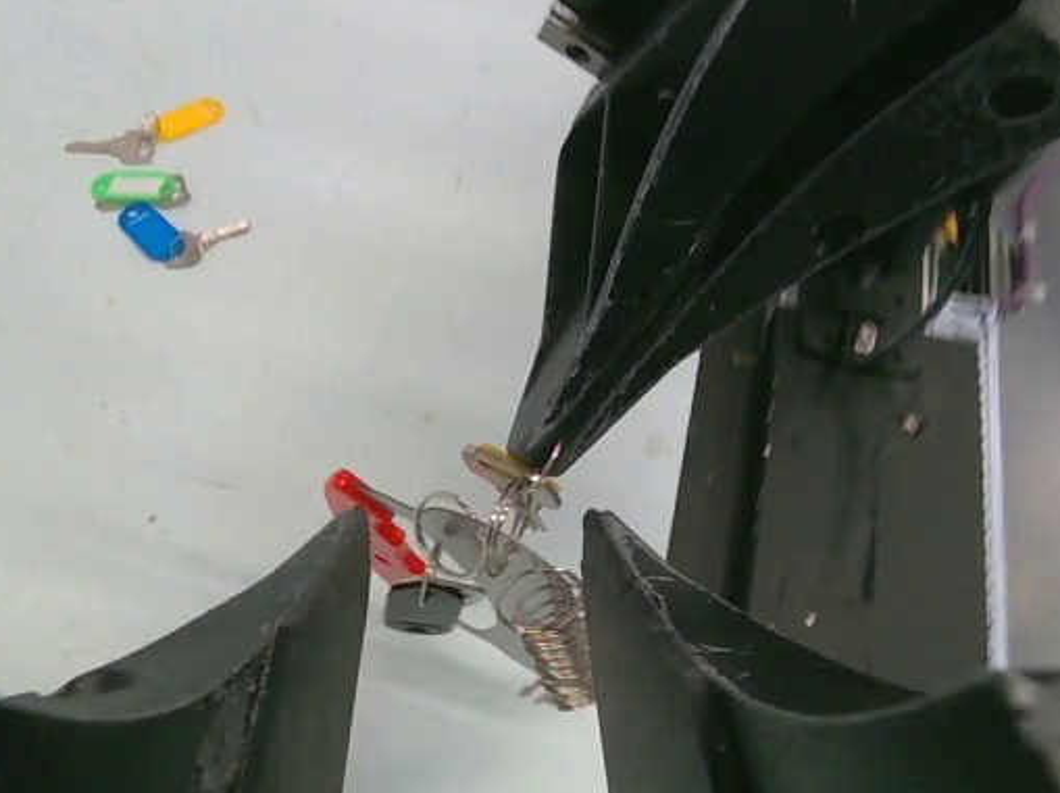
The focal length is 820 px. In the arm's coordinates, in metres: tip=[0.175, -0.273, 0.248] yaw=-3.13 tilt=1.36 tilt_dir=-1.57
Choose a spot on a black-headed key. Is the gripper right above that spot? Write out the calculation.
Black-headed key: at (419, 606)
Going straight down, the gripper lands at: (450, 721)
Offset right in the picture ≈ -0.011 m
Offset up in the picture ≈ 0.002 m
Picture right, in the arm's axes = (cos(yaw), sin(yaw)) = (cos(-3.13), sin(-3.13)) = (-1.000, -0.012)
Picture up, in the arm's axes = (-sin(yaw), cos(yaw)) = (0.012, -1.000)
Move = offset right × picture right + offset up × picture up = -0.011 × (-1.000, -0.012) + 0.002 × (0.012, -1.000) = (0.011, -0.002) m
Goal = tip + move = (0.175, -0.273) + (0.011, -0.002) = (0.186, -0.275) m
Distance to move = √(0.011² + (-0.002)²) = 0.011 m
Lined up (within 0.02 m)? 0.011 < 0.02, so yes
